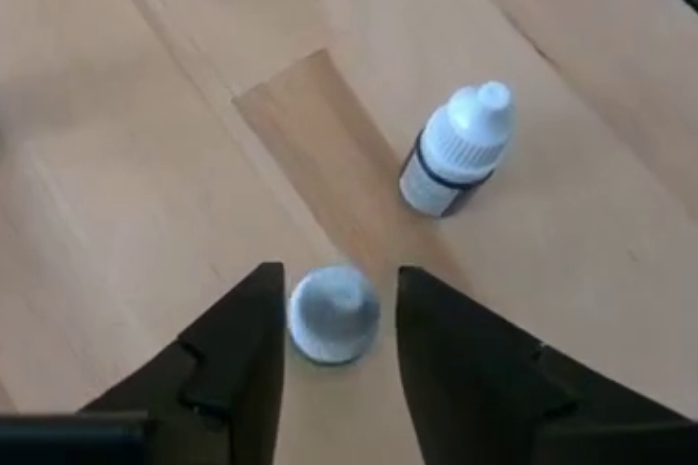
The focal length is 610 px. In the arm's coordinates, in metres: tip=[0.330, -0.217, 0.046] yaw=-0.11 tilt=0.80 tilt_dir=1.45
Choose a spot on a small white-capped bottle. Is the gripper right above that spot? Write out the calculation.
Small white-capped bottle: at (331, 314)
Going straight down, the gripper lands at: (351, 297)
Error right in the image ~ -0.004 m
Error up in the image ~ -0.003 m
Image right, in the arm's axes = (cos(yaw), sin(yaw)) = (cos(-0.11), sin(-0.11)) = (0.994, -0.110)
Image up, in the arm's axes = (-sin(yaw), cos(yaw)) = (0.110, 0.994)
Move = error right * image right + error up * image up = -0.004 * (0.994, -0.110) + (-0.003) * (0.110, 0.994) = (-0.004, -0.003) m
New position = tip + move = (0.330, -0.217) + (-0.004, -0.003) = (0.326, -0.220) m
Length of the move = sqrt((-0.004)**2 + (-0.003)**2) = 0.005 m
Lined up (within 0.02 m)? 0.005 < 0.02, so yes
